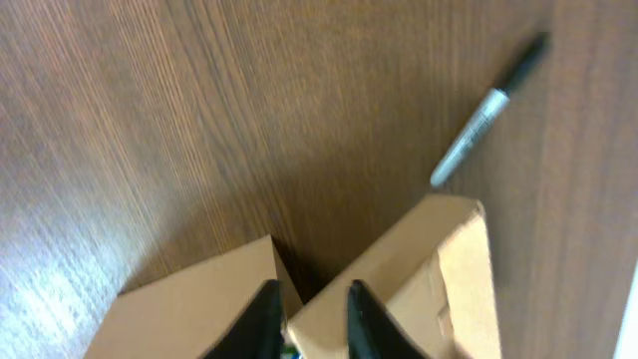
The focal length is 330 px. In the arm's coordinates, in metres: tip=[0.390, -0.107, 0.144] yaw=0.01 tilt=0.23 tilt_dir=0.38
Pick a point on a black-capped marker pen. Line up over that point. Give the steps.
Black-capped marker pen: pixel (496, 99)
Where the gripper would land: (272, 149)
Error right in the image ≈ 0.181 m
Error up in the image ≈ 0.034 m
Image right, in the arm's axes = (cos(yaw), sin(yaw)) = (cos(0.01), sin(0.01)) = (1.000, 0.010)
Image up, in the arm's axes = (-sin(yaw), cos(yaw)) = (-0.010, 1.000)
Move = error right × image right + error up × image up = 0.181 × (1.000, 0.010) + 0.034 × (-0.010, 1.000) = (0.181, 0.036) m
Goal = tip + move = (0.390, -0.107) + (0.181, 0.036) = (0.571, -0.071) m
Length of the move = √(0.181² + 0.036²) = 0.185 m
Lined up before the move (within 0.02 m)? 0.185 ≥ 0.02, so no
